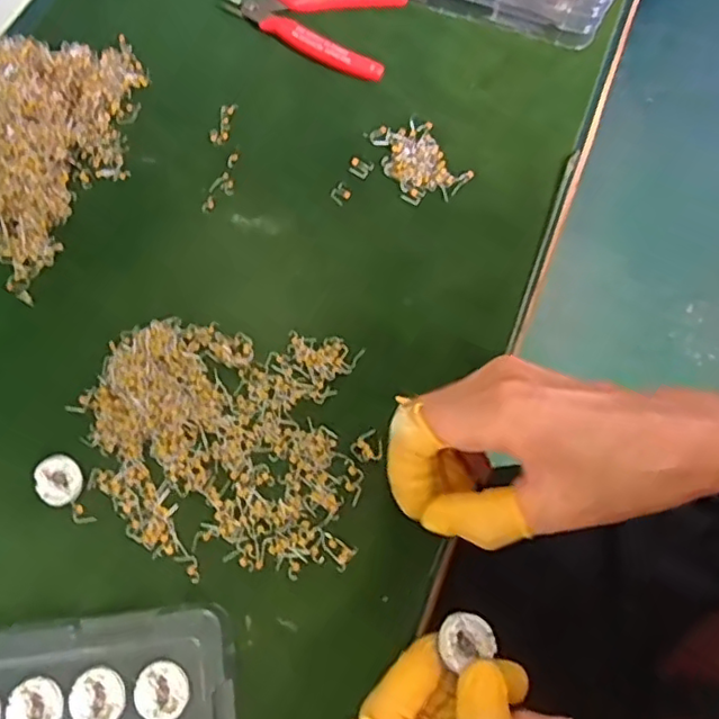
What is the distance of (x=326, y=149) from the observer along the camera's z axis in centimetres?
40.5

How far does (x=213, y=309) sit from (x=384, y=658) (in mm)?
196

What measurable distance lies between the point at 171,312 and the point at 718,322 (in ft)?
3.631

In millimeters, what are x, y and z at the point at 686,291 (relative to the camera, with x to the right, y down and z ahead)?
(568, -124, 1221)

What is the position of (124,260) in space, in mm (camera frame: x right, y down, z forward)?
(-140, -59, 370)

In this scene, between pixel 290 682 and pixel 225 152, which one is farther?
pixel 225 152

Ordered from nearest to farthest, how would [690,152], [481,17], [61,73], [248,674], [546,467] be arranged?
[546,467], [248,674], [61,73], [481,17], [690,152]

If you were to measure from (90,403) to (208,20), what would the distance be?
0.915 ft

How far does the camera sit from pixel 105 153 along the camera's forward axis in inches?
15.28

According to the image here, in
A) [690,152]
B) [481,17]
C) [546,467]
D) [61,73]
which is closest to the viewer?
[546,467]

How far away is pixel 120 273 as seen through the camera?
0.367 meters

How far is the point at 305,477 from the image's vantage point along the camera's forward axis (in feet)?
1.113

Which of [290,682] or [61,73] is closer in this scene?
[290,682]

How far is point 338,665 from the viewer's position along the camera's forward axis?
317 mm

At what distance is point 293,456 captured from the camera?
1.121ft

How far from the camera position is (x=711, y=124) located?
1.257m

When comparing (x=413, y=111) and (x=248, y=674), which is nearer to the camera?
(x=248, y=674)

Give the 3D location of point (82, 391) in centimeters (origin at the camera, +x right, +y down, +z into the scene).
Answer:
(-15.1, 1.7, 34.2)

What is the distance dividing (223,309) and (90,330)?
7.6 centimetres

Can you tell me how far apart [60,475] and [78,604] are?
0.061 m

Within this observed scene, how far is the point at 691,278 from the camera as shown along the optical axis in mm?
1234

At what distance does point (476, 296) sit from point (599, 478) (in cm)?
13.3

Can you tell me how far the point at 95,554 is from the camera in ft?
1.042
